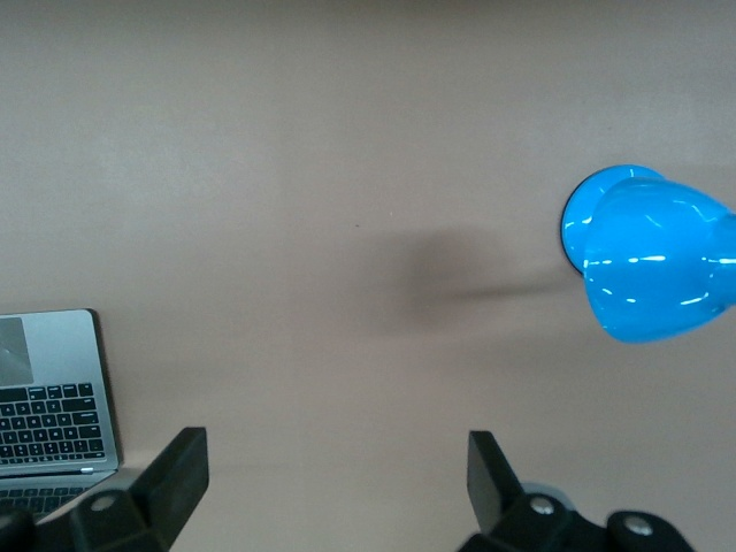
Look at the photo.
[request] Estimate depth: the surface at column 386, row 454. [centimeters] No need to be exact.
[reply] 56 cm.
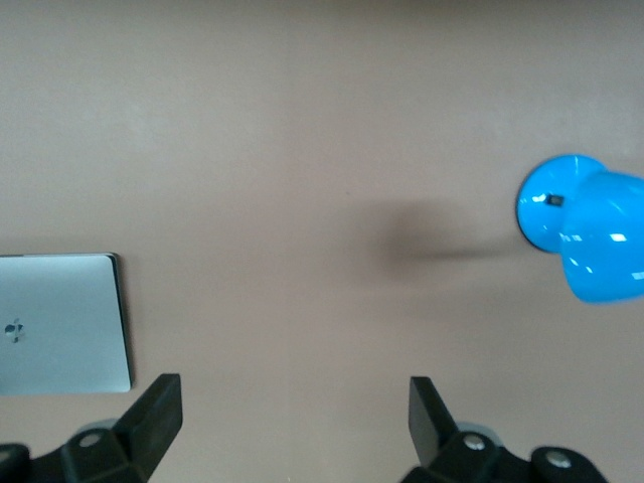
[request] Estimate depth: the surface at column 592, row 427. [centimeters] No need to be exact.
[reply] 61 cm.
